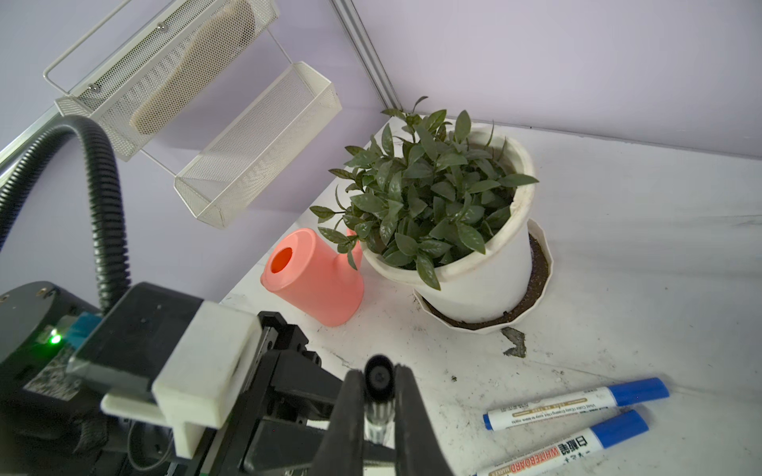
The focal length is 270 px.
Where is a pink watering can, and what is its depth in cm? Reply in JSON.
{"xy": [310, 275], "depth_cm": 33.9}
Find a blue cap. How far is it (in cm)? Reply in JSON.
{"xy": [625, 425], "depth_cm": 20.1}
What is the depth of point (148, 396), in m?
0.082
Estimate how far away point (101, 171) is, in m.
0.096
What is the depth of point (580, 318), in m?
0.259
